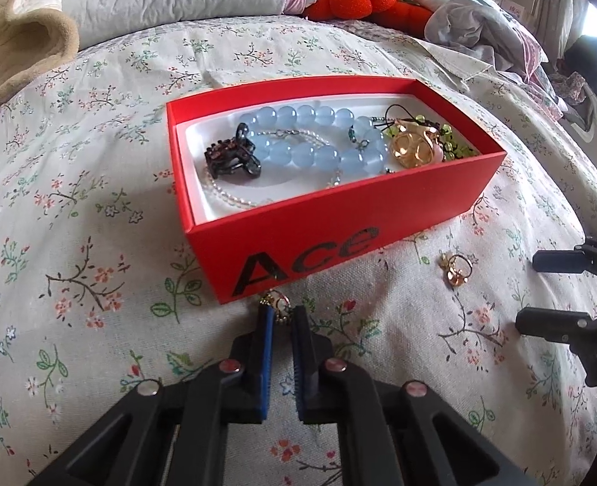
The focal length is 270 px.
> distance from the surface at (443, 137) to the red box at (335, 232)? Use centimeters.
10.2
